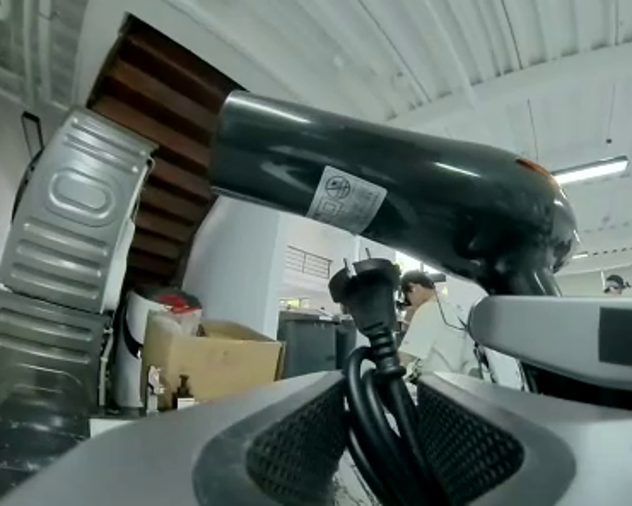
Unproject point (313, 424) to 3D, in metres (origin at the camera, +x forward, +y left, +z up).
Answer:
(0.089, 0.003, -0.065)

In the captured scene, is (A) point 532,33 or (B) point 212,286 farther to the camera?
(B) point 212,286

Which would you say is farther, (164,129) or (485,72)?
(164,129)

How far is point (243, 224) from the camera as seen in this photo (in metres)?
2.072

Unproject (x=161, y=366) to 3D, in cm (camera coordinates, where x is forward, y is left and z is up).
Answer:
(98.8, 64.8, -45.5)

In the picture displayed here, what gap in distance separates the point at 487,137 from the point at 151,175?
2897 mm

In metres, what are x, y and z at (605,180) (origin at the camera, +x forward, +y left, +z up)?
(1.789, -3.333, 0.886)

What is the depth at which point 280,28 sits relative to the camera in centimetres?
135.1

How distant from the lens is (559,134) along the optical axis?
5.079ft

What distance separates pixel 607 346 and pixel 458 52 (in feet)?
6.431

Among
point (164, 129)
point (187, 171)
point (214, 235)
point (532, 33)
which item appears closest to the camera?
point (532, 33)

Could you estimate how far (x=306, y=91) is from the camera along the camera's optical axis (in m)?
1.639

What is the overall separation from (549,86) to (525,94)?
6.90 inches

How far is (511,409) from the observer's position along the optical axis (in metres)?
0.058

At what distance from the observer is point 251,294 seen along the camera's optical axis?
1.680 meters

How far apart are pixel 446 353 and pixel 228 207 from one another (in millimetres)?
2199

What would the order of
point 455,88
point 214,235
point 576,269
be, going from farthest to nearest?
point 576,269 → point 214,235 → point 455,88

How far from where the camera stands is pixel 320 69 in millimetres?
1612

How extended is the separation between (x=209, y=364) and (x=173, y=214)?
1773 mm

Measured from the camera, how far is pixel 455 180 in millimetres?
99

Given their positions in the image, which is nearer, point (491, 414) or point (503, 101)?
point (491, 414)

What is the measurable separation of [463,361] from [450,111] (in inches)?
65.71

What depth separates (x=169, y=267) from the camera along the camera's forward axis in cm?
279.8
